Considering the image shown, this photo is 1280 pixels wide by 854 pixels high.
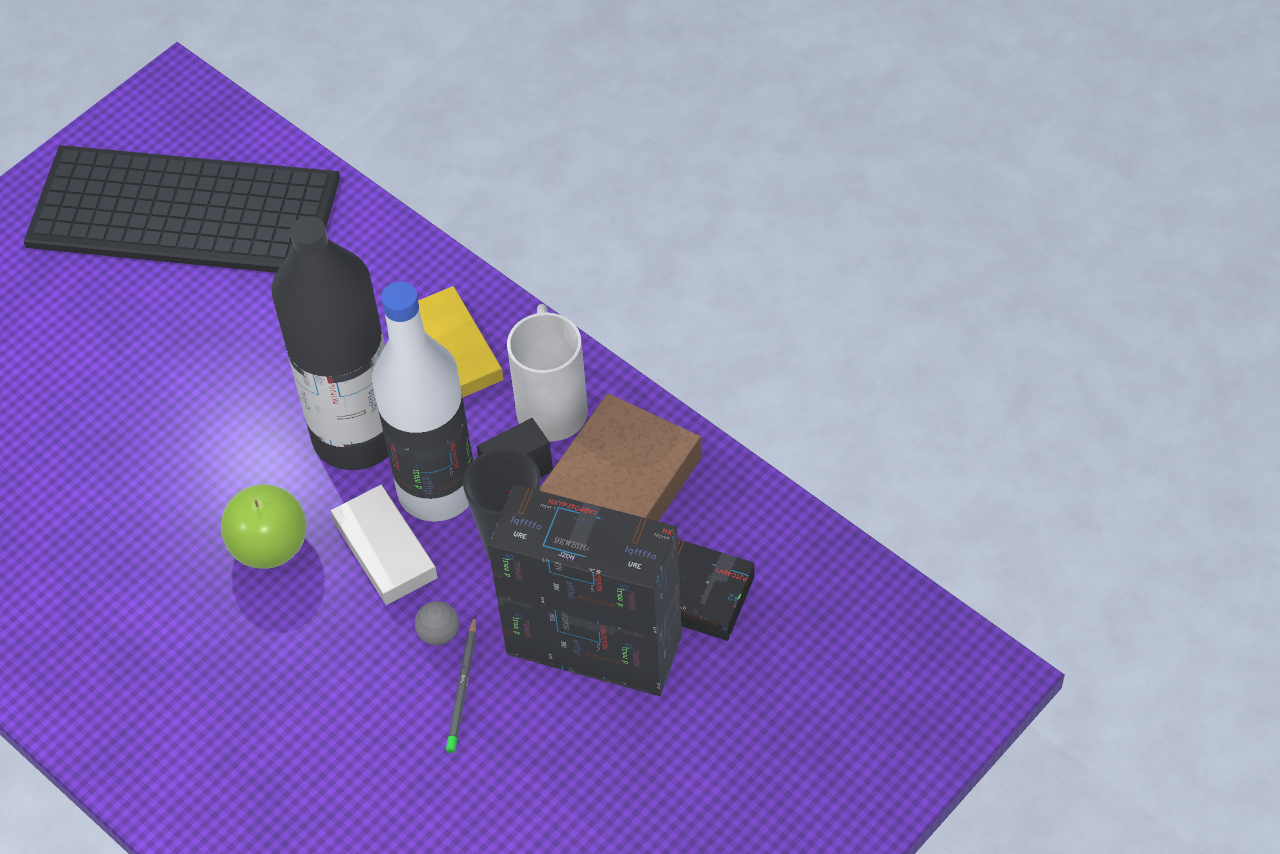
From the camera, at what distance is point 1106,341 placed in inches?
120.72

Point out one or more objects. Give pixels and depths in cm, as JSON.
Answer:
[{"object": "box", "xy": [626, 461], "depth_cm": 222.4}, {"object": "mug", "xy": [548, 373], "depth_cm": 219.4}]

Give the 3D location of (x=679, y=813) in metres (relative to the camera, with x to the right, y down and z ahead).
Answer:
(0.034, 0.334, 2.066)

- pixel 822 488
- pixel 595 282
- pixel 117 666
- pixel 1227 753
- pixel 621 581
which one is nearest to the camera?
pixel 621 581

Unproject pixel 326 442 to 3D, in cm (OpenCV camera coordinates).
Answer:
(-29.5, 1.5, 224.5)

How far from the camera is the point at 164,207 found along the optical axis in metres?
2.444

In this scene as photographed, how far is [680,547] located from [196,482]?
18.59 inches

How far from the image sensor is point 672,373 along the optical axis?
10.048 ft

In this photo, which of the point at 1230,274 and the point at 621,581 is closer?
the point at 621,581

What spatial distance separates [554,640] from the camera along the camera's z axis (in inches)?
82.85

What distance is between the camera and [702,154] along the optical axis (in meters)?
3.265

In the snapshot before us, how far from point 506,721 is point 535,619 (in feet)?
0.345

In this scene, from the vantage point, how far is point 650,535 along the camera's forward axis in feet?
6.556

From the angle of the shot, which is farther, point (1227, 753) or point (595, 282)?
point (595, 282)

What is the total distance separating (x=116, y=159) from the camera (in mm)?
2482

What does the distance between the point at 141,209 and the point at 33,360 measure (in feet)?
0.650

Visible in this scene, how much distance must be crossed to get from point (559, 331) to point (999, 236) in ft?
3.566

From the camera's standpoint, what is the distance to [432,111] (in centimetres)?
332.6
